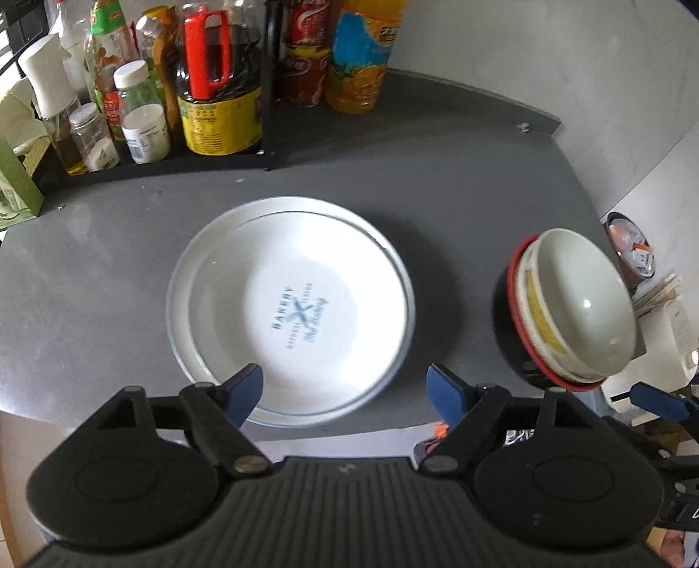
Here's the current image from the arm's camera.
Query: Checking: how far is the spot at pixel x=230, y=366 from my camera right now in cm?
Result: 24.5
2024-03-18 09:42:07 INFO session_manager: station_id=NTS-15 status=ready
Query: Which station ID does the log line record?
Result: The log line records the station ID NTS-15.
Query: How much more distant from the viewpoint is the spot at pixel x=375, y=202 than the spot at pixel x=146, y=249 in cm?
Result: 7.8
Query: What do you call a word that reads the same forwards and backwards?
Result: A palindrome
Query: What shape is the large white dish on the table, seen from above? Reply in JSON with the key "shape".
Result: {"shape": "round"}
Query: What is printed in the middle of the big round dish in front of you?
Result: Blue lettering with a crossed design
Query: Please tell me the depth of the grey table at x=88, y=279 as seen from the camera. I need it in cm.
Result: 27.7
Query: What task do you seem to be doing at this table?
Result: I seem to be handling dishes, perhaps moving the stacked bowls and the large plate.
